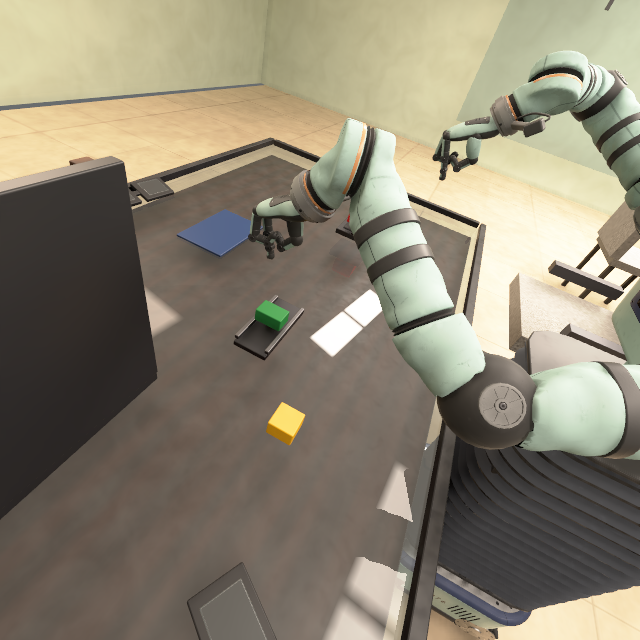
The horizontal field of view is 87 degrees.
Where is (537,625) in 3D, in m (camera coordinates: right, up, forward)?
(0.703, -0.987, 1.089)

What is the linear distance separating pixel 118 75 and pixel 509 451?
16.195ft

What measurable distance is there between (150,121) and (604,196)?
236.73 inches

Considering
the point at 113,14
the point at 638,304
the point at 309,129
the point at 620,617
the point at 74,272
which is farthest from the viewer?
the point at 309,129

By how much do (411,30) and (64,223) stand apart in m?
6.146

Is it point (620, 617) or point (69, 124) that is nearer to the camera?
point (620, 617)

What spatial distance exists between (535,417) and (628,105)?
0.737 m

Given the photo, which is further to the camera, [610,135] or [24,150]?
[24,150]

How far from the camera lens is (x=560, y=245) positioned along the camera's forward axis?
11.803ft

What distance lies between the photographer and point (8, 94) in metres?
2.919

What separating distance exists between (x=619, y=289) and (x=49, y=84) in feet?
15.346

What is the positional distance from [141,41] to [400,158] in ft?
10.856

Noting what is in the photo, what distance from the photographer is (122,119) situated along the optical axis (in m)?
3.312

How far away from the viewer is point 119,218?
31.0 cm

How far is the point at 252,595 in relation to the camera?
34.3 cm

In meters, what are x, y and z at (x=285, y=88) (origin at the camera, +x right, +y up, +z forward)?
(-0.596, 3.996, 5.814)

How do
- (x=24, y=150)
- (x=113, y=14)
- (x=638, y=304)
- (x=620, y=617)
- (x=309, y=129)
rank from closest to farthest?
1. (x=638, y=304)
2. (x=620, y=617)
3. (x=24, y=150)
4. (x=113, y=14)
5. (x=309, y=129)

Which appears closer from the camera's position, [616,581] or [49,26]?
[616,581]

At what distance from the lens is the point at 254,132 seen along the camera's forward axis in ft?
12.948

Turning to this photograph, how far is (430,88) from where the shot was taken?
4.989 meters

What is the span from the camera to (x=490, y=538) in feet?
2.501

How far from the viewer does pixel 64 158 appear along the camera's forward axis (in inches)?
99.13

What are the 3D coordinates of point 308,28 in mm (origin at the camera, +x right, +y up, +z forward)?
(-177, 4496, 5195)
